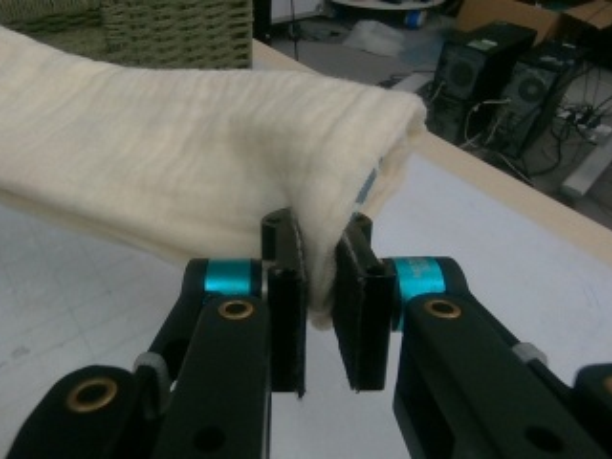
excess range of the spot at (607, 109) relative to the spot at (459, 173) (centimeters) ... 153.5
